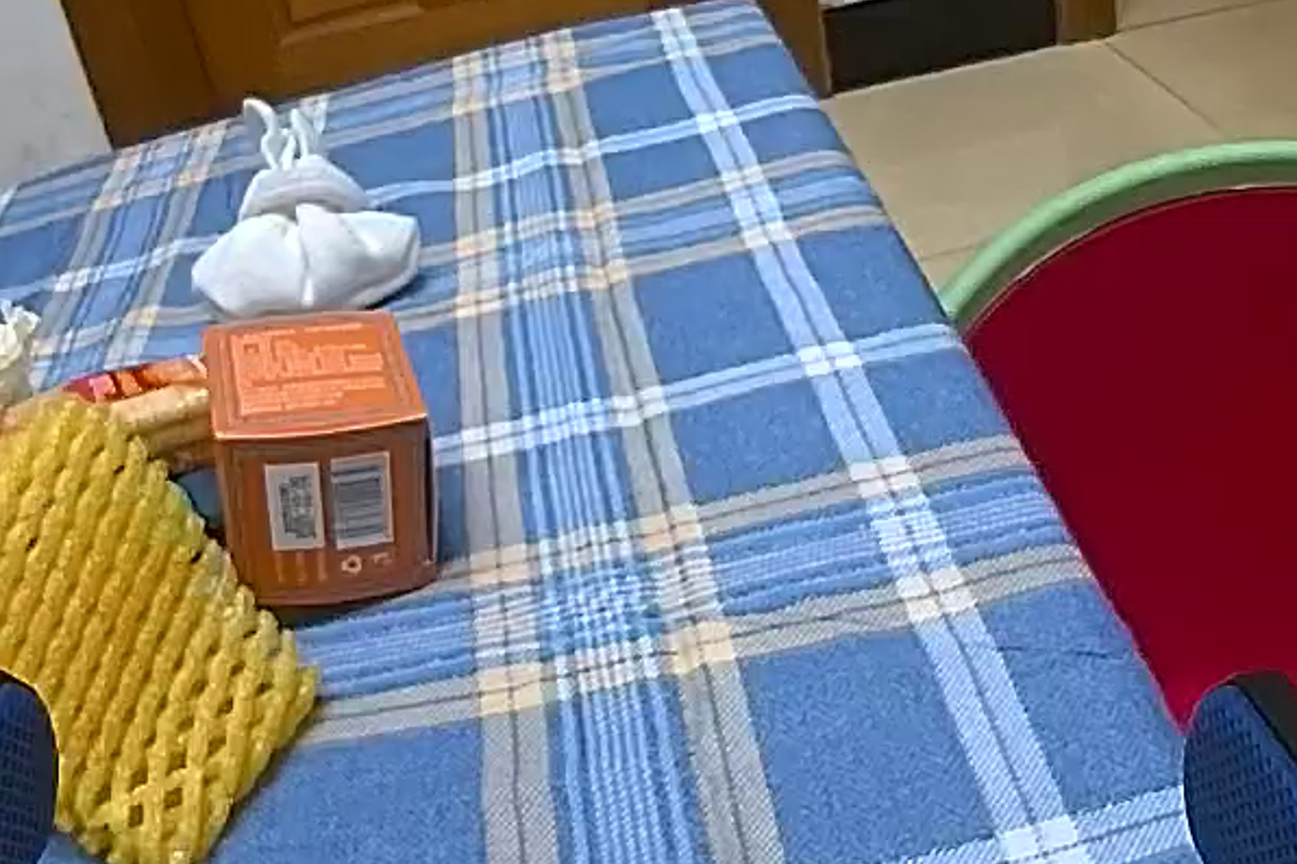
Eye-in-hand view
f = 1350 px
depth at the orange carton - 10.2in
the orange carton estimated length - 2.5in
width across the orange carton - 1.7in
